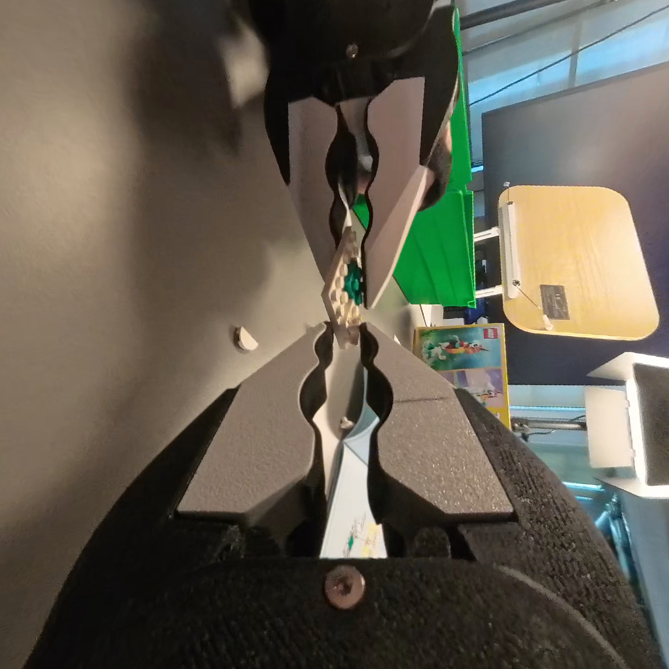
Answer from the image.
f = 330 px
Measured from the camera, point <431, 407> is 3.4 inches away.
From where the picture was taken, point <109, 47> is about 5.1 inches away.
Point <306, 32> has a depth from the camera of 6.6 inches.
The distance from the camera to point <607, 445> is 26.6 inches.
